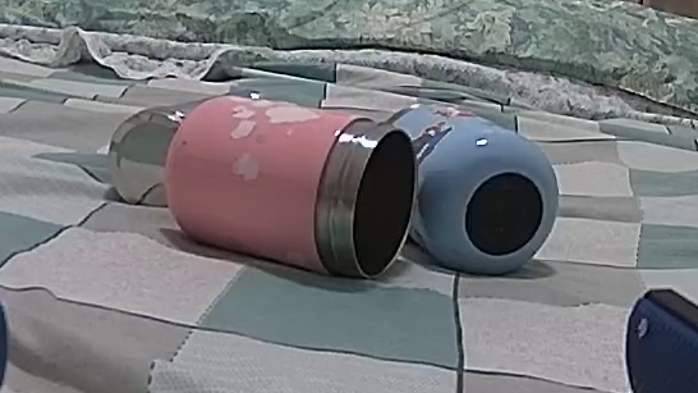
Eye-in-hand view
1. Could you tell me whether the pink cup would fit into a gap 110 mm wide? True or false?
true
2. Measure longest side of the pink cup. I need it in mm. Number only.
131
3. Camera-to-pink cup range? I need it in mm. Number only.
452
